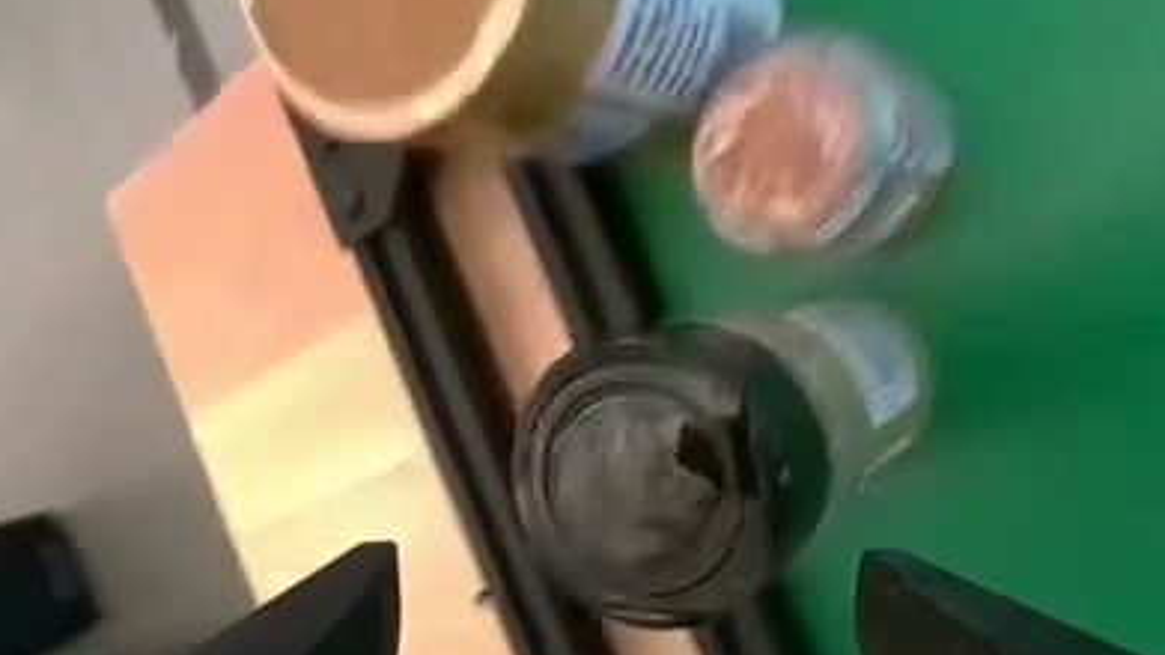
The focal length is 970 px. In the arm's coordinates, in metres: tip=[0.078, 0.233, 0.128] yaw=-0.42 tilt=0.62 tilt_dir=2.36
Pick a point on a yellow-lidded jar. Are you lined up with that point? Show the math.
Yellow-lidded jar: pixel (516, 16)
Where the gripper would land if lowered vertically: (701, 543)
Offset right in the picture ≈ -0.026 m
Offset up in the picture ≈ 0.071 m
Picture right, in the arm's axes = (cos(yaw), sin(yaw)) = (cos(-0.42), sin(-0.42)) = (0.913, -0.408)
Picture up, in the arm's axes = (-sin(yaw), cos(yaw)) = (0.408, 0.913)
Move = offset right * picture right + offset up * picture up = -0.026 * (0.913, -0.408) + 0.071 * (0.408, 0.913) = (0.005, 0.075) m
Target = tip + move = (0.078, 0.233) + (0.005, 0.075) = (0.083, 0.308) m
Length of the move = sqrt(0.005^2 + 0.075^2) = 0.075 m
Lined up (within 0.02 m)? 0.075 >= 0.02, so no
